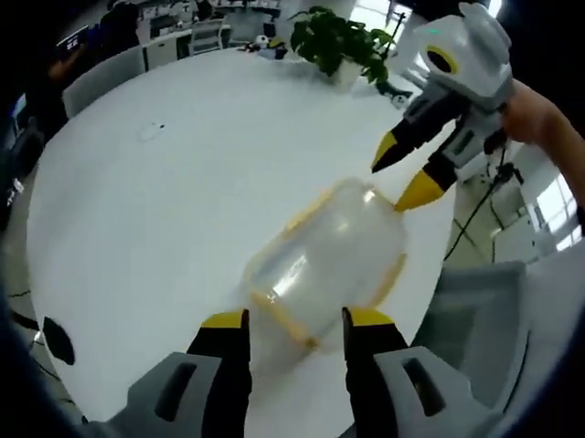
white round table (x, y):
(183, 210)
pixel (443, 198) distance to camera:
14.9 in
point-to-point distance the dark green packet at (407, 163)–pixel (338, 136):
not in this picture
